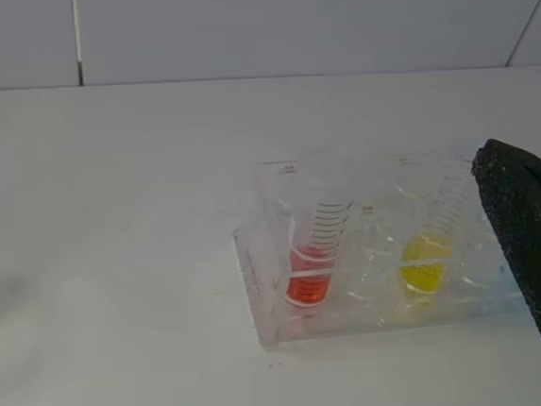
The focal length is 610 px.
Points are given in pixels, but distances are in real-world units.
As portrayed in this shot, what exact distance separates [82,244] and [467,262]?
25.9 centimetres

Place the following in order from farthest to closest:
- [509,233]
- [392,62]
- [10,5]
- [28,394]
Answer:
[392,62] > [10,5] > [28,394] > [509,233]

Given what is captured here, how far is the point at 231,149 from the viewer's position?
1.575ft

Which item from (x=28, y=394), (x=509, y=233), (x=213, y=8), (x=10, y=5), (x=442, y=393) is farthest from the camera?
(x=213, y=8)

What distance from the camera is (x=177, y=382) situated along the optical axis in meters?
0.349

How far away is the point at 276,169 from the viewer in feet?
1.487

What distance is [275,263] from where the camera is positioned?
40.1 cm

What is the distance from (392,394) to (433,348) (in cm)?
4.4

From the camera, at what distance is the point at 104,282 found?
0.383 m

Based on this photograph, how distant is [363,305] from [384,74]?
0.836ft

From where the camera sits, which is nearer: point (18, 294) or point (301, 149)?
point (18, 294)

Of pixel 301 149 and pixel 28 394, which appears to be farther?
pixel 301 149

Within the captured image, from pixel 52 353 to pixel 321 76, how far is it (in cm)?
34.1

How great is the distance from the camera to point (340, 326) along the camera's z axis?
391mm

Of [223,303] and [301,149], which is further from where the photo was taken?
[301,149]

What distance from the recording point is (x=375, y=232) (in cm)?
44.0

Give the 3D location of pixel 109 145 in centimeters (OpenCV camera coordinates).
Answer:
(-12.6, -4.4, 46.1)

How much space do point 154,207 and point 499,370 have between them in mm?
243

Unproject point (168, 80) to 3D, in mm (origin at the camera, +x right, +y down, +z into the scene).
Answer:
(-90, -107, 524)

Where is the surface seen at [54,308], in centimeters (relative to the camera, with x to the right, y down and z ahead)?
(-13.4, 6.5, 36.5)

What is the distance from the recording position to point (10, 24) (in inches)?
17.38

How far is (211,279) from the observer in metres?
0.398

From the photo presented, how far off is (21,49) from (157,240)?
0.648ft
